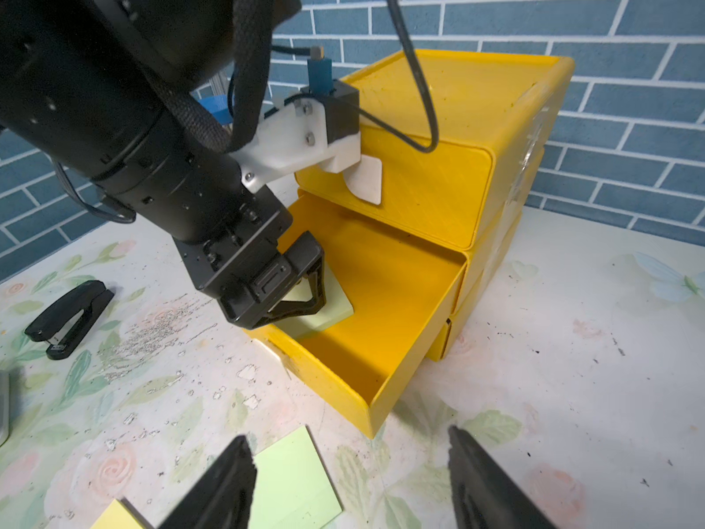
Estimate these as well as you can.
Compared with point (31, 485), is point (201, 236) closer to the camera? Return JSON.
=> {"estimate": true}
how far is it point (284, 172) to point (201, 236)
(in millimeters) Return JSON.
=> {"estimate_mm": 61}
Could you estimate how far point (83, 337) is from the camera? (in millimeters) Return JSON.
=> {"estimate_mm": 385}
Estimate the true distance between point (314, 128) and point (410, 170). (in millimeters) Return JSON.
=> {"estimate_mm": 75}
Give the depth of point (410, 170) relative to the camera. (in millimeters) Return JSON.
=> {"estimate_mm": 219}
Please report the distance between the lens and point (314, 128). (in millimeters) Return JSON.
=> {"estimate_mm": 185}
